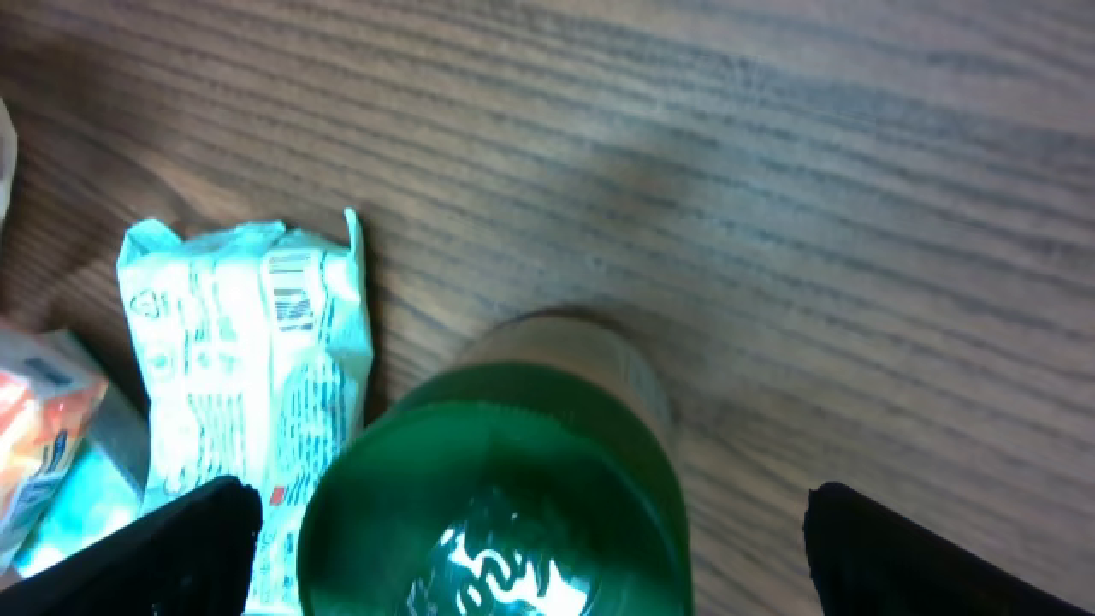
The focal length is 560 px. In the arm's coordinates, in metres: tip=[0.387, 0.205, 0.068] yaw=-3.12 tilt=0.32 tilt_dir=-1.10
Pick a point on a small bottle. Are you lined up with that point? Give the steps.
Small bottle: pixel (497, 507)
Spot straight below the gripper: (541, 509)
Gap right in the image ~ -0.005 m
Gap up in the image ~ 0.006 m
Image right, in the arm's axes = (cos(yaw), sin(yaw)) = (cos(-3.12), sin(-3.12)) = (-1.000, -0.022)
Image up, in the arm's axes = (-sin(yaw), cos(yaw)) = (0.022, -1.000)
Move = gap right * image right + gap up * image up = -0.005 * (-1.000, -0.022) + 0.006 * (0.022, -1.000) = (0.005, -0.006) m
Goal = tip + move = (0.387, 0.205) + (0.005, -0.006) = (0.392, 0.199) m
Distance to move = sqrt(0.005**2 + (-0.006)**2) = 0.008 m
Lined up (within 0.02 m)? 0.008 < 0.02, so yes
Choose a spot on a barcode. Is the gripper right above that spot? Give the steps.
Barcode: pixel (286, 266)
Spot straight below the gripper: (541, 509)
Gap right in the image ~ -0.081 m
Gap up in the image ~ 0.037 m
Image right, in the arm's axes = (cos(yaw), sin(yaw)) = (cos(-3.12), sin(-3.12)) = (-1.000, -0.022)
Image up, in the arm's axes = (-sin(yaw), cos(yaw)) = (0.022, -1.000)
Move = gap right * image right + gap up * image up = -0.081 * (-1.000, -0.022) + 0.037 * (0.022, -1.000) = (0.082, -0.035) m
Goal = tip + move = (0.387, 0.205) + (0.082, -0.035) = (0.469, 0.170) m
Distance to move = sqrt(0.082**2 + (-0.035)**2) = 0.089 m
Lined up (within 0.02 m)? 0.089 >= 0.02, so no
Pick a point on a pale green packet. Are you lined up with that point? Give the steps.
Pale green packet: pixel (242, 296)
Spot straight below the gripper: (541, 509)
Gap right in the image ~ -0.095 m
Gap up in the image ~ 0.027 m
Image right, in the arm's axes = (cos(yaw), sin(yaw)) = (cos(-3.12), sin(-3.12)) = (-1.000, -0.022)
Image up, in the arm's axes = (-sin(yaw), cos(yaw)) = (0.022, -1.000)
Move = gap right * image right + gap up * image up = -0.095 * (-1.000, -0.022) + 0.027 * (0.022, -1.000) = (0.096, -0.025) m
Goal = tip + move = (0.387, 0.205) + (0.096, -0.025) = (0.483, 0.180) m
Distance to move = sqrt(0.096**2 + (-0.025)**2) = 0.099 m
Lined up (within 0.02 m)? 0.099 >= 0.02, so no
